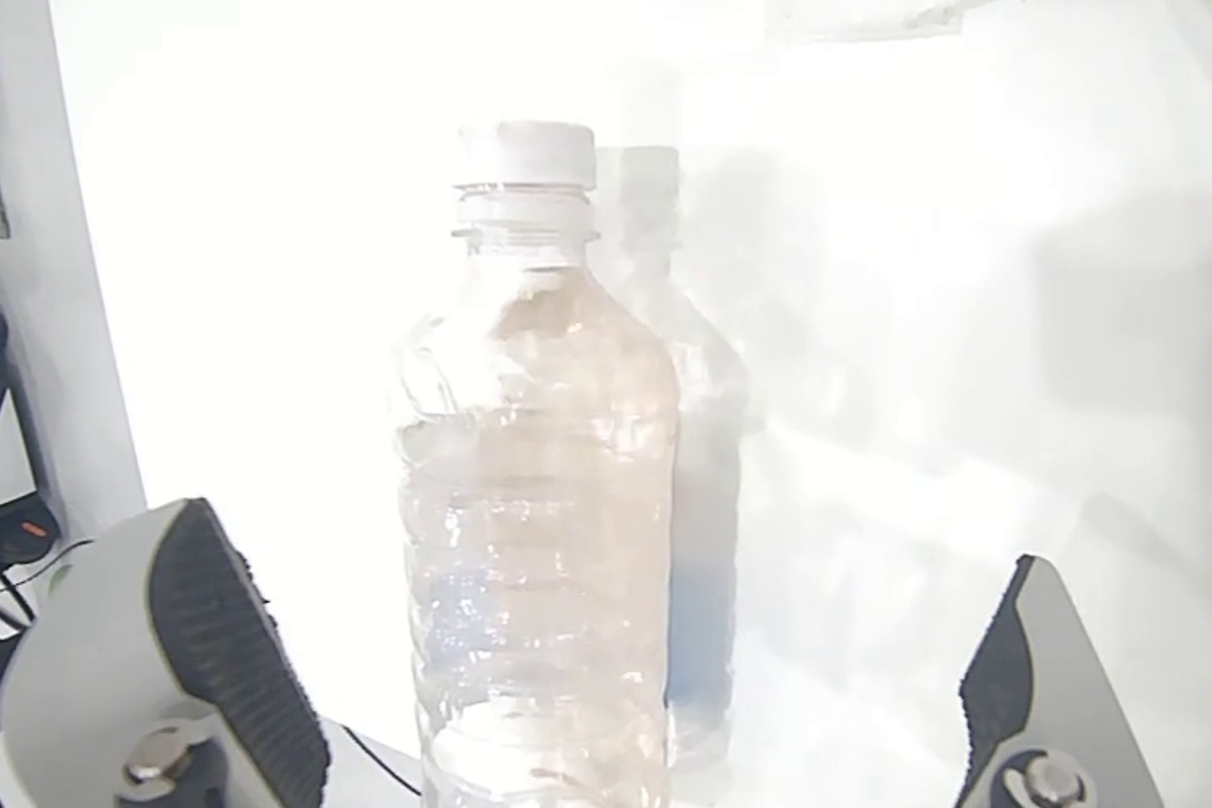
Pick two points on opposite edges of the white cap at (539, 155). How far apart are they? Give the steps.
Actual size ≈ 2.6 cm
Opposite edges: (462, 153), (594, 157)
Apparent size = √((594 − 462)² + (157 − 153)²) = 132 px
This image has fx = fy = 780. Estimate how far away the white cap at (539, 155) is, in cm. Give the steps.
Distance from the camera = focal length × actual size / apparent size = 780 × 2.6 / 132 = 15.4 cm
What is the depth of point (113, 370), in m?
1.365
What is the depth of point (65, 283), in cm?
135.6
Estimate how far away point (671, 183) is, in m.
0.176
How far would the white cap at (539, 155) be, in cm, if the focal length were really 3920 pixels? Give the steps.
Distance from the camera = focal length × actual size / apparent size = 3920 × 2.6 / 132 = 77.2 cm
